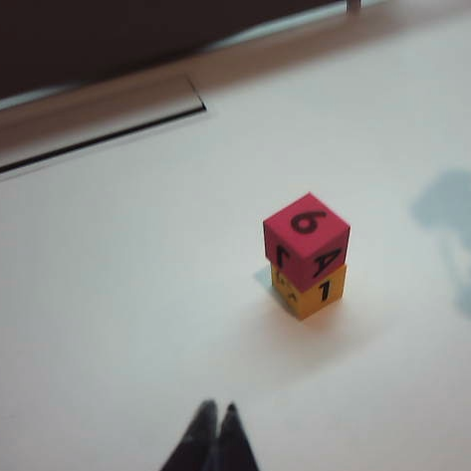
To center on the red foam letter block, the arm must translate right.
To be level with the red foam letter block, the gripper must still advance 0.250 metres.
